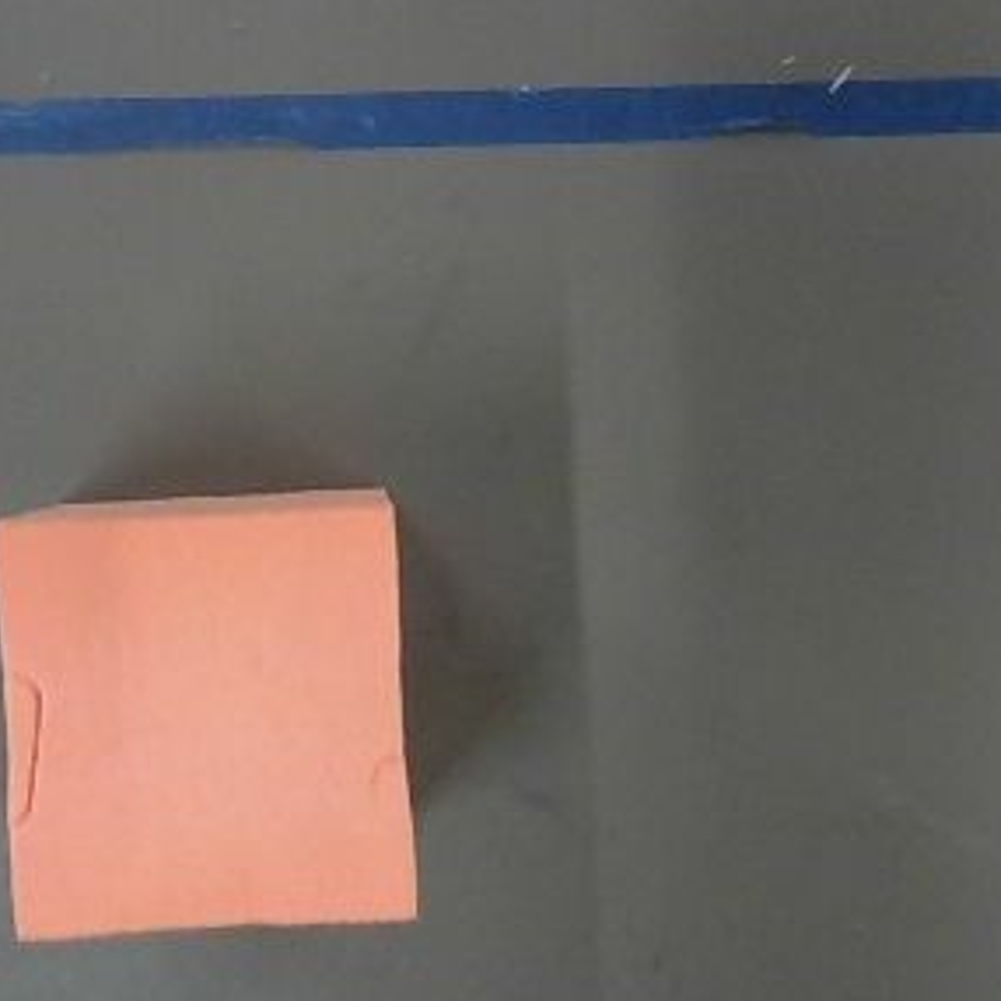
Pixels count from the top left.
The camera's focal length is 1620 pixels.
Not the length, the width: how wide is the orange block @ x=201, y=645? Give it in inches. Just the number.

2.3

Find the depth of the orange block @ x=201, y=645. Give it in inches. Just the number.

9.3

